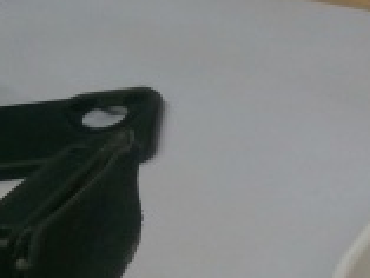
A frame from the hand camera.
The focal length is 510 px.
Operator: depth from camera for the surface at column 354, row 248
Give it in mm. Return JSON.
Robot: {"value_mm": 108}
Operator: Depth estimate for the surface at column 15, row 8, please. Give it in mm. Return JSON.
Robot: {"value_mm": 601}
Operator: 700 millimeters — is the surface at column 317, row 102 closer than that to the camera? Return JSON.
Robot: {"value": true}
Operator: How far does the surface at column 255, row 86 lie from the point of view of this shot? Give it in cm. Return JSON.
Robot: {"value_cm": 37.2}
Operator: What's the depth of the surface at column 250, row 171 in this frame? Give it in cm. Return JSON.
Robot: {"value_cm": 29.3}
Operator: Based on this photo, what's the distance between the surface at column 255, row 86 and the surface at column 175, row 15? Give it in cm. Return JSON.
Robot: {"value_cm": 17.5}
